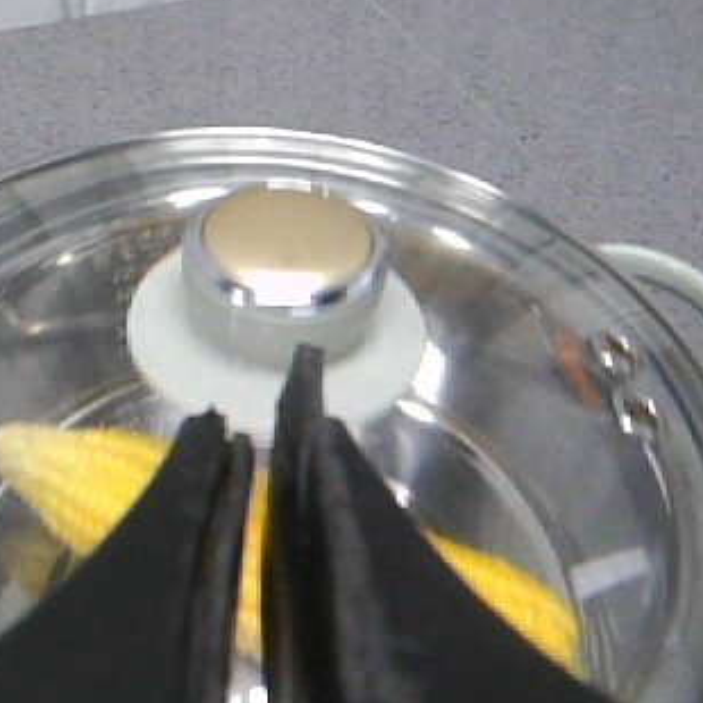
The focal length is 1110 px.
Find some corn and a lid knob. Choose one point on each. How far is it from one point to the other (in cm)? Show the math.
Corn: pixel (80, 477), depth ≈ 32.9 cm
Lid knob: pixel (282, 261), depth ≈ 23.5 cm
Gap across the image ≈ 8.8 cm
Depth gap = 32.9 - 23.5 = 9.4 cm
Straight-line distance = √(gap across the image² + depth gap²) = √(8.8² + 9.4²) = 12.9 cm
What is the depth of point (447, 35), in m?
0.70
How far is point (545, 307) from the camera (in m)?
0.33
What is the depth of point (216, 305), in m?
0.23
